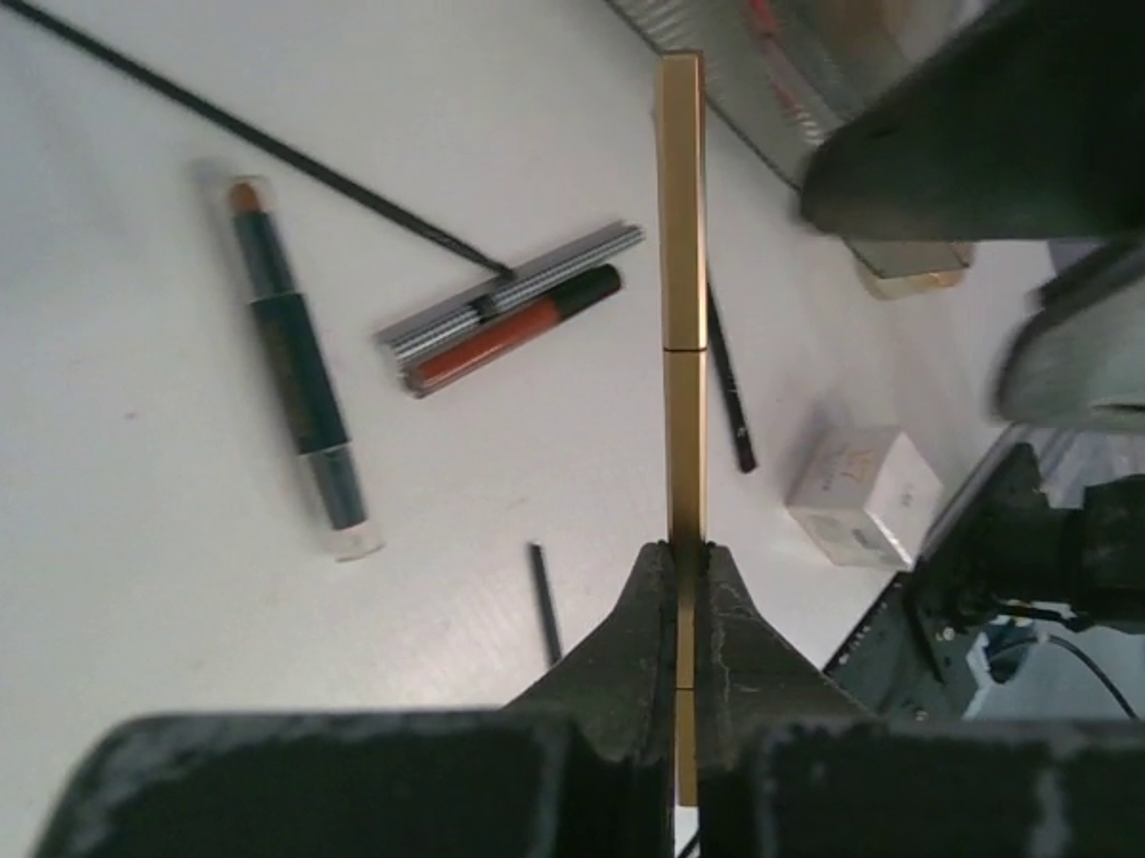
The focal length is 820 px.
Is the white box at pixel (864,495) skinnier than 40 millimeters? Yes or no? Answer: no
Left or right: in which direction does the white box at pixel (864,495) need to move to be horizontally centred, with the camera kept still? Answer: left
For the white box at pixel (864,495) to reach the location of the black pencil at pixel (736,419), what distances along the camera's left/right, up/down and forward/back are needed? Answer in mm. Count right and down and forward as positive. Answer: -64, -38, -3
